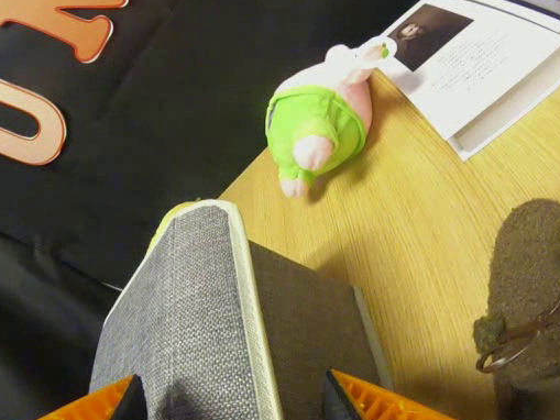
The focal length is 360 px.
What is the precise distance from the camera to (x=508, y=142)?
0.252 meters

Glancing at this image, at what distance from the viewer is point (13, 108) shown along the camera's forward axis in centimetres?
63.7

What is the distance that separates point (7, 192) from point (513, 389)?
3.676ft

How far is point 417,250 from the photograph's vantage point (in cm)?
28.7

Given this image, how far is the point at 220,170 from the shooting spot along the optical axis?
0.812 m

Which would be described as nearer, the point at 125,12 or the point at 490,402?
the point at 490,402

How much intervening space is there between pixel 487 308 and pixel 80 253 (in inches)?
43.14

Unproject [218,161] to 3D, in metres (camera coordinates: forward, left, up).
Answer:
(0.790, 0.135, 0.127)

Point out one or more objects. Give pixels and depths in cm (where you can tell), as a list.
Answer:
- wooden desk [452, 218]: 27.3 cm
- small plush toy [325, 119]: 34.5 cm
- grey fabric storage box lid [204, 371]
- open book [491, 68]: 25.3 cm

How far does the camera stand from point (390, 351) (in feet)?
0.828

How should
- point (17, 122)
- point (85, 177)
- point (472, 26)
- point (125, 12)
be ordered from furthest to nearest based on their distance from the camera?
point (85, 177), point (17, 122), point (125, 12), point (472, 26)

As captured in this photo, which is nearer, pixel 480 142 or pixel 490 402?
pixel 490 402

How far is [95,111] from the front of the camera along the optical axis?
67.5cm

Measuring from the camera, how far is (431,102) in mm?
305

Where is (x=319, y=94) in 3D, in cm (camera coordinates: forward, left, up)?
(34.7, -4.3, 13.4)

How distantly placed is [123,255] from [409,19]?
1.005 meters

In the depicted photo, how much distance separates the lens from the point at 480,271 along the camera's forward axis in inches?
8.96

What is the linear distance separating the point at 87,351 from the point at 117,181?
0.563 metres
